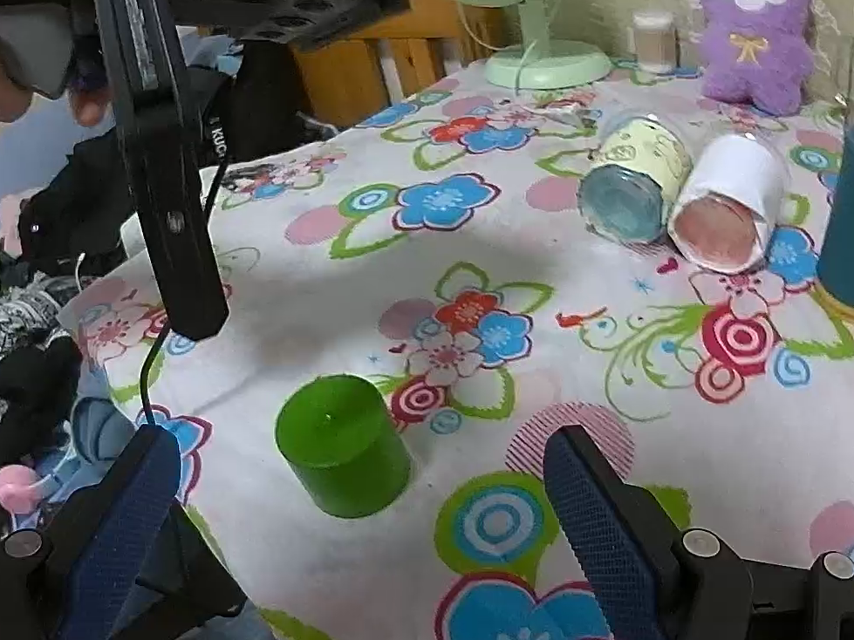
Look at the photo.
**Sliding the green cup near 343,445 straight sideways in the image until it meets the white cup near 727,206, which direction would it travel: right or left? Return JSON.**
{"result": "right"}

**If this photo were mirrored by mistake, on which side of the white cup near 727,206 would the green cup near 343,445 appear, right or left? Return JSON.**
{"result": "right"}

